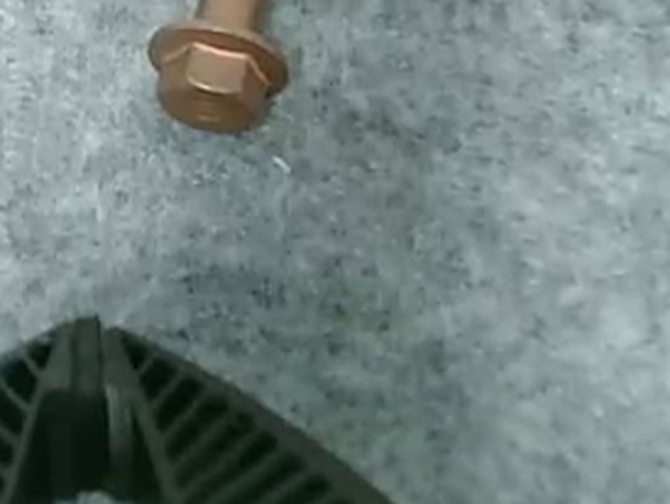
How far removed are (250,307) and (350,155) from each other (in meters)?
0.03

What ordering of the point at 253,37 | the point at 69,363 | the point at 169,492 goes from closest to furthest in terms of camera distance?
the point at 169,492, the point at 69,363, the point at 253,37

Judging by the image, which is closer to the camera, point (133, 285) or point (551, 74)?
point (133, 285)

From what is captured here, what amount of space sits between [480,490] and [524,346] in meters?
0.02

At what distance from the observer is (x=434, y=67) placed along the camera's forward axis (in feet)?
0.59

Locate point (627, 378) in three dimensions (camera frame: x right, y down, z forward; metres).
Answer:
(0.043, 0.018, 0.175)

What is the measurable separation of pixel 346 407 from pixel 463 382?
0.02 m

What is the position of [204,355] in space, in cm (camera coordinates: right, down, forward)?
(-1.9, 1.5, 16.0)

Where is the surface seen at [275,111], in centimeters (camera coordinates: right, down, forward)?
(-0.9, -2.2, 17.1)

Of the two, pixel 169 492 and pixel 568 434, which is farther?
pixel 568 434

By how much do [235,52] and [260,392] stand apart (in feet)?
0.16

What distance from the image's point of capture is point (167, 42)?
156 millimetres

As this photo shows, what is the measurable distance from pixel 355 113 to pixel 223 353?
0.142 ft

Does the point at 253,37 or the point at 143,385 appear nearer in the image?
the point at 143,385

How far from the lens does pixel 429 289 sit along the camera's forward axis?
171 mm

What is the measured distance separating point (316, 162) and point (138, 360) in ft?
0.18

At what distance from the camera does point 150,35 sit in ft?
0.56

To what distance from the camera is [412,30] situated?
180 millimetres

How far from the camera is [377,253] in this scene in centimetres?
17.0

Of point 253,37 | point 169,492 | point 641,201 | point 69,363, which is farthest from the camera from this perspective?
point 641,201

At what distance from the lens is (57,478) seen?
0.12 metres

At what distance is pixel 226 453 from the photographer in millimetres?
108

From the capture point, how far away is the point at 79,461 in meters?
0.12
